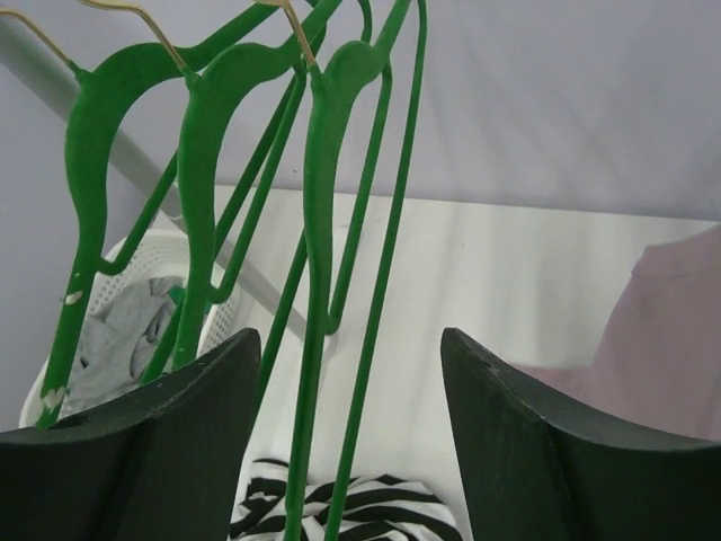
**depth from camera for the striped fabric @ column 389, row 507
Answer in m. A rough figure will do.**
0.49 metres

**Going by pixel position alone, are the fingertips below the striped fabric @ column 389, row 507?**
no

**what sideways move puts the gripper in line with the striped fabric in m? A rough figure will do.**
right 0.04 metres

